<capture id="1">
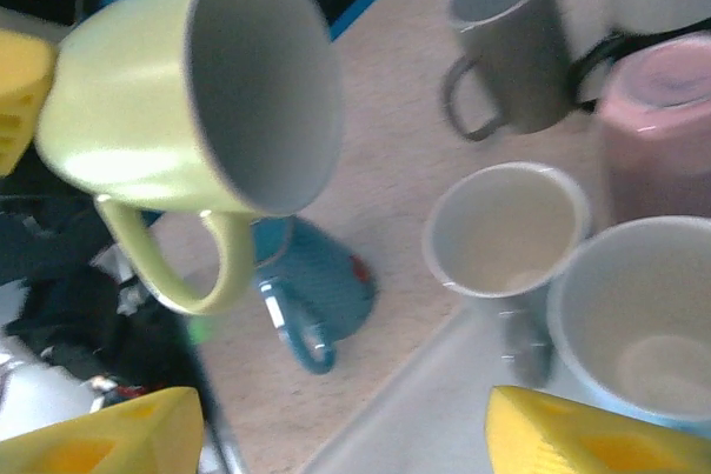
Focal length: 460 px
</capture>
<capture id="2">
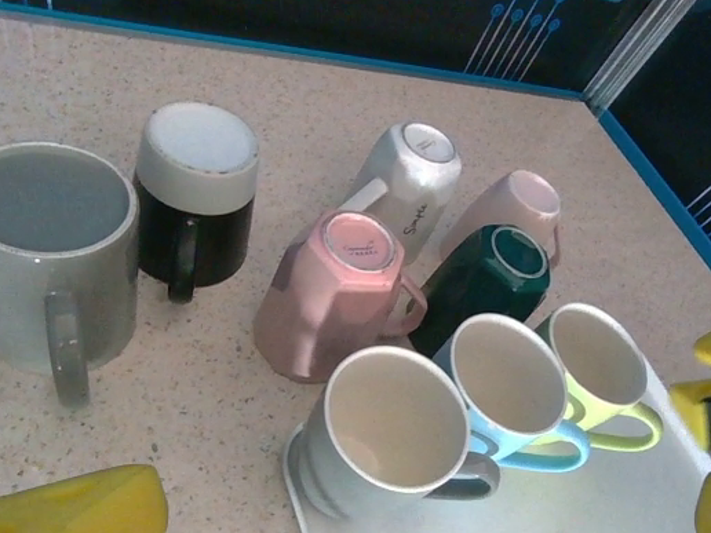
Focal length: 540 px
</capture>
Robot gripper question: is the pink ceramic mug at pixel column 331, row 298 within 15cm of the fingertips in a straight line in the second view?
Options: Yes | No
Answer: No
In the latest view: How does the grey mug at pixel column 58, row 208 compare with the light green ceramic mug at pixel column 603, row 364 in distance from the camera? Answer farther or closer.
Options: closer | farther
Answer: closer
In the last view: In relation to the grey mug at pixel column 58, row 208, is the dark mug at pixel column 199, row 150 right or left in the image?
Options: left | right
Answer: right
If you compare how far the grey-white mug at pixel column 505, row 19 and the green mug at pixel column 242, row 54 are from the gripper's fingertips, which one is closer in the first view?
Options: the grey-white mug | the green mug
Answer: the green mug
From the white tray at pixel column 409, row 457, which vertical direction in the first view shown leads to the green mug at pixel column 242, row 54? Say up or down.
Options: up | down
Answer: up
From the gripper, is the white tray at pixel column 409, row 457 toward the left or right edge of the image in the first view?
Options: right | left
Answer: right
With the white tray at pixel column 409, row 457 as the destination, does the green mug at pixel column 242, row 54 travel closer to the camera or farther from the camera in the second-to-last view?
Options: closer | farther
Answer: farther
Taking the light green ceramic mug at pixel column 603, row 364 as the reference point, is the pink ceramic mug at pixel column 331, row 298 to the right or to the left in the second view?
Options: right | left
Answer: left
